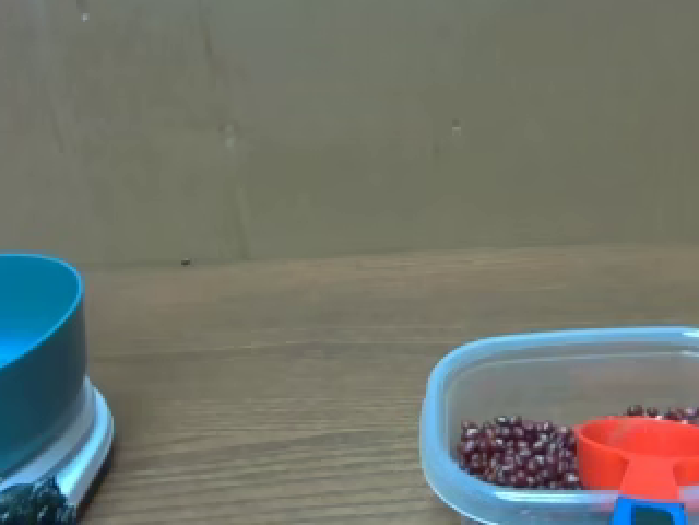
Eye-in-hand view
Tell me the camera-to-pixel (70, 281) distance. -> 40.2 centimeters
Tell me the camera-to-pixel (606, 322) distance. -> 48.5 centimeters
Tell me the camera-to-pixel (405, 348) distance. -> 48.7 centimeters
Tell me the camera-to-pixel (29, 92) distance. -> 62.0 centimeters
